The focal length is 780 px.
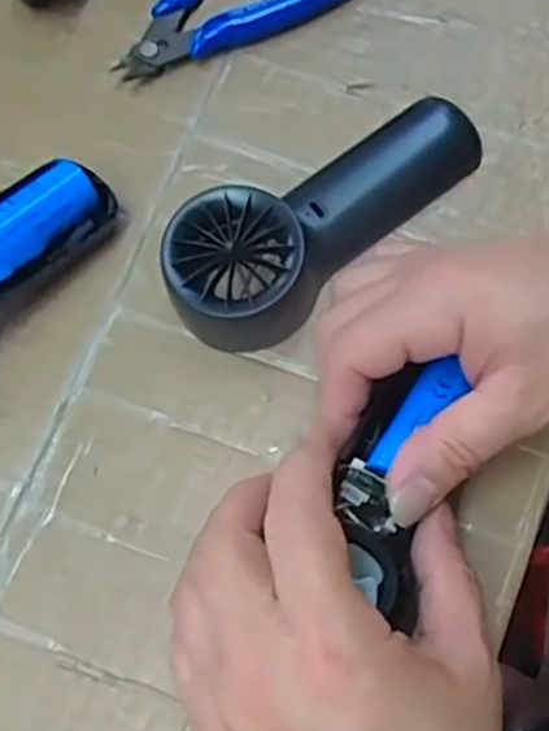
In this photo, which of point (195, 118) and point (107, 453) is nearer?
point (107, 453)

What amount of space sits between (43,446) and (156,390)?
0.165ft

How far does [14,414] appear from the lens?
33.4 cm

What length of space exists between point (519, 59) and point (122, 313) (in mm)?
215

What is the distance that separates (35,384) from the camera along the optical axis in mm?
339

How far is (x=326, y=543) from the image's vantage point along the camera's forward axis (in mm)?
223

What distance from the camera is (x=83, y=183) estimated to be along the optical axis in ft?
1.109

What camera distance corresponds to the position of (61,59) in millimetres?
390

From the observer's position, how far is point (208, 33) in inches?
14.70

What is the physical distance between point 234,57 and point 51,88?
8.5cm

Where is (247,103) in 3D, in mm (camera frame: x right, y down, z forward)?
(-10, -117, 372)

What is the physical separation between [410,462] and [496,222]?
0.135m

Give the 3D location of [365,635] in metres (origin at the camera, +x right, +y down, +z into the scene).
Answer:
(0.026, 0.078, 0.213)

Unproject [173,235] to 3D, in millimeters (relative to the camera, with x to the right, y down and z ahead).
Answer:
(-37, -48, 317)

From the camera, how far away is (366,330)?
0.867 feet

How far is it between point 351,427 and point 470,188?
5.24 inches

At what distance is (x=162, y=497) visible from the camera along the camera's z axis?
0.314 metres

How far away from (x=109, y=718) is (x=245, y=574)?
0.102 meters

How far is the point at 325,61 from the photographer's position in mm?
375
